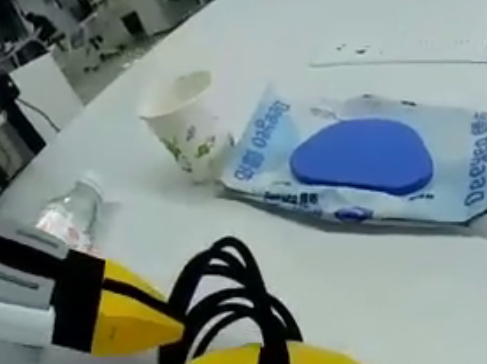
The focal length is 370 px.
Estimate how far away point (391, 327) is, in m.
0.180
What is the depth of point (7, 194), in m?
0.502
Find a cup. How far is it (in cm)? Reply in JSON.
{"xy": [178, 113], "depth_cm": 27.5}
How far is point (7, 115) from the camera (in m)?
0.601
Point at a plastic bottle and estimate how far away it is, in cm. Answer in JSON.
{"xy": [67, 218], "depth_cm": 29.1}
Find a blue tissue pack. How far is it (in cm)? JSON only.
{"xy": [364, 160], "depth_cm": 26.2}
